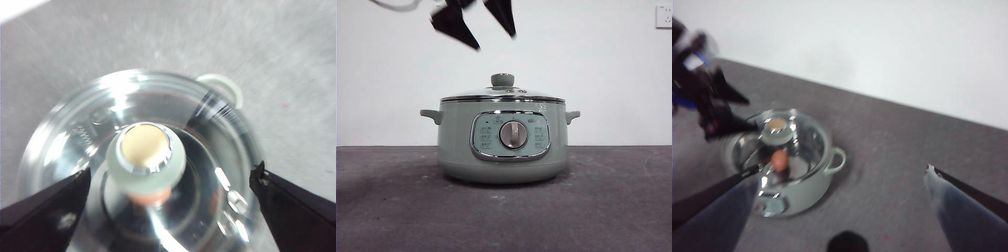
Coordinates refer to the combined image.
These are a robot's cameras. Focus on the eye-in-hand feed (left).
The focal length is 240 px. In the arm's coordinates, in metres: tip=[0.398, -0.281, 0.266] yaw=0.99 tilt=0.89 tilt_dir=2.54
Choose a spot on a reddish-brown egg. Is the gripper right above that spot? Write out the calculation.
Reddish-brown egg: at (149, 197)
Going straight down, the gripper lands at: (168, 232)
Offset right in the image ≈ -0.018 m
Offset up in the image ≈ 0.009 m
Image right, in the arm's axes = (cos(yaw), sin(yaw)) = (cos(0.99), sin(0.99)) = (0.549, 0.836)
Image up, in the arm's axes = (-sin(yaw), cos(yaw)) = (-0.836, 0.549)
Move = offset right * image right + offset up * image up = -0.018 * (0.549, 0.836) + 0.009 * (-0.836, 0.549) = (-0.017, -0.010) m
Goal = tip + move = (0.398, -0.281) + (-0.017, -0.010) = (0.381, -0.291) m
Length of the move = sqrt((-0.017)^2 + (-0.010)^2) = 0.01972 m
Lined up (within 0.02 m)? 0.01972 < 0.02, so yes
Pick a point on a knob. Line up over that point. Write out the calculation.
Knob: at (146, 154)
Going straight down, the gripper lands at: (168, 232)
Offset right in the image ≈ -0.019 m
Offset up in the image ≈ 0.034 m
Image right, in the arm's axes = (cos(yaw), sin(yaw)) = (cos(0.99), sin(0.99)) = (0.549, 0.836)
Image up, in the arm's axes = (-sin(yaw), cos(yaw)) = (-0.836, 0.549)
Move = offset right * image right + offset up * image up = -0.019 * (0.549, 0.836) + 0.034 * (-0.836, 0.549) = (-0.039, 0.003) m
Goal = tip + move = (0.398, -0.281) + (-0.039, 0.003) = (0.359, -0.278) m
Length of the move = sqrt((-0.039)^2 + 0.003^2) = 0.039 m
Lined up before the move (within 0.02 m)? 0.039 >= 0.02, so no
